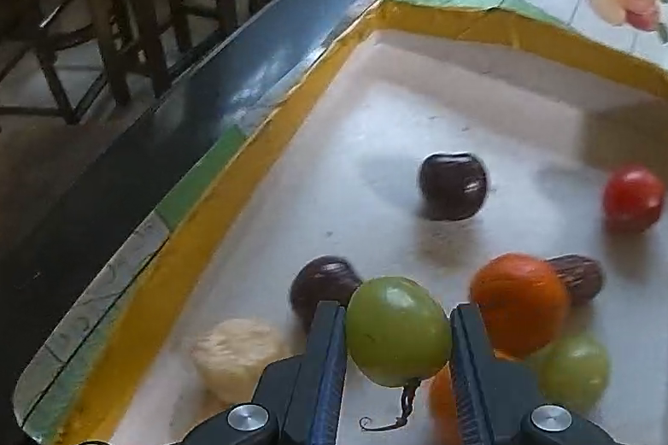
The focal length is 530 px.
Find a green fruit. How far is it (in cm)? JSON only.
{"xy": [394, 322], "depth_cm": 11.3}
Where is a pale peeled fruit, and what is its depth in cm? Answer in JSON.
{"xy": [237, 348], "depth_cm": 15.6}
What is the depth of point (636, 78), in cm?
25.4
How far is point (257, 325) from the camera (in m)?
0.167
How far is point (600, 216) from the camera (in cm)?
23.6
